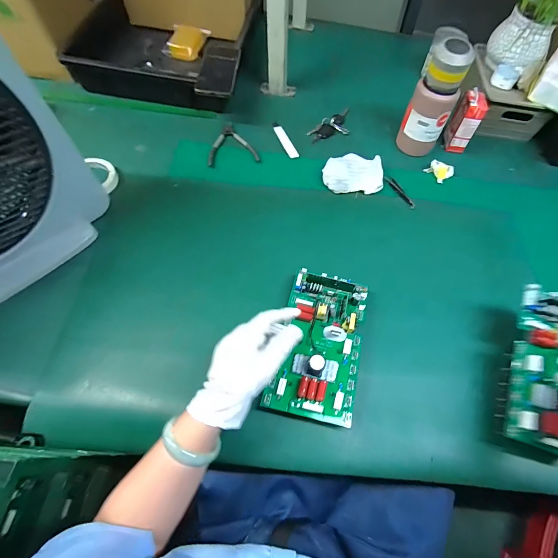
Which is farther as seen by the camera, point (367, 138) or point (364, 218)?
point (367, 138)

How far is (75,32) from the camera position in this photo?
788 millimetres

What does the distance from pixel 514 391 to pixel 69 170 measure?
0.735 meters

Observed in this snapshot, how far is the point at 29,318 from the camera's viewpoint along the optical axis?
19.45 inches

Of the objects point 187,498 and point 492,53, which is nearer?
point 187,498

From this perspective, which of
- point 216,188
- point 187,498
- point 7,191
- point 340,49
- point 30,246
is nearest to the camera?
point 187,498

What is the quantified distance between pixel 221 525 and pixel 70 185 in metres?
0.559

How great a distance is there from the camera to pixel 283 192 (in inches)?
25.15

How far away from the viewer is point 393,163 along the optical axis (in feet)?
2.275

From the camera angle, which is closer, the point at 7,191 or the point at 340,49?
the point at 7,191

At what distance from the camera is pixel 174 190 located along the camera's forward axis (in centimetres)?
63.3

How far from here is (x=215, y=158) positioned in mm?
680

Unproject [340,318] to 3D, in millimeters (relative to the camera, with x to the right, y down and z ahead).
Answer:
(101, 65, 470)

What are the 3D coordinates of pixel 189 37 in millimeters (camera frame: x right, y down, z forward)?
(-223, -623, 860)

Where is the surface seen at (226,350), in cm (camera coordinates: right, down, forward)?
(-5.9, 8.7, 36.3)

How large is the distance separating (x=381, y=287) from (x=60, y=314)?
21.12 inches

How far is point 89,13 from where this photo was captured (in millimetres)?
817

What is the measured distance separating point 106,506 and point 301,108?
0.845 meters

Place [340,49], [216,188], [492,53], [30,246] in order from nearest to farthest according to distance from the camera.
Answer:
[30,246] < [216,188] < [492,53] < [340,49]

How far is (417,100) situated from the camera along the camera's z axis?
24.52 inches

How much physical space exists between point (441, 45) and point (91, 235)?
2.341ft

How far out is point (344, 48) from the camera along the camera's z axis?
3.159ft

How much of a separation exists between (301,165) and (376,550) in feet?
2.309
